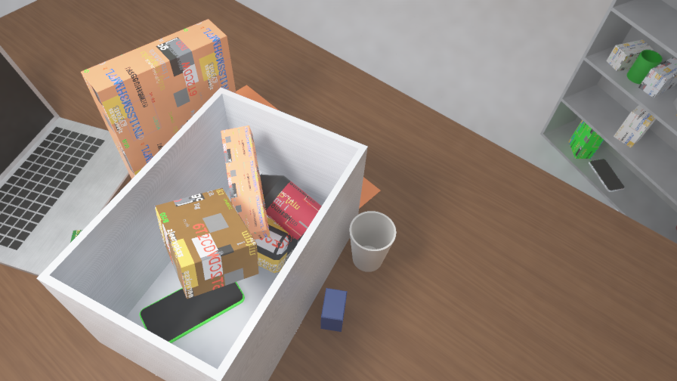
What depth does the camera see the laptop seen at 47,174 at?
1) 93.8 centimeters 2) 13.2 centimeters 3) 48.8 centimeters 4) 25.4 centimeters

1

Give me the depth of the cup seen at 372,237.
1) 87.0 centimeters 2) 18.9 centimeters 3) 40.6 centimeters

1

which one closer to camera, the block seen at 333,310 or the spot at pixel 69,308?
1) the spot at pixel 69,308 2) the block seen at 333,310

1

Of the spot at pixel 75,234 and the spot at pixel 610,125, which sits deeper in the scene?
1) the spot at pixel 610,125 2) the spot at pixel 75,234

1

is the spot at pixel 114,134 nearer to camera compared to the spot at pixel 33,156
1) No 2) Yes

2

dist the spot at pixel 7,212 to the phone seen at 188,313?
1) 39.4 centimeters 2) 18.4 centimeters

1

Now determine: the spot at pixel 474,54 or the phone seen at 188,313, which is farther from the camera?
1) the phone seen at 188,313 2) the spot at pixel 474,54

2

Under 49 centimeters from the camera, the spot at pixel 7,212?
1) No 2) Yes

1

